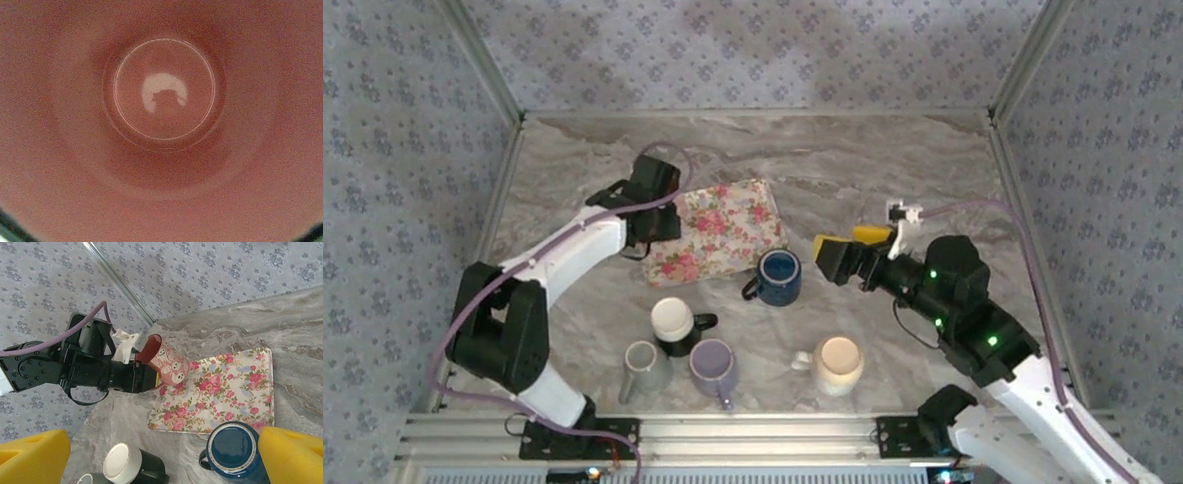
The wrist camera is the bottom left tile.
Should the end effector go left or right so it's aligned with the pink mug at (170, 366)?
Right
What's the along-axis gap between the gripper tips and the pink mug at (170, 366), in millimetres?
About 342 millimetres
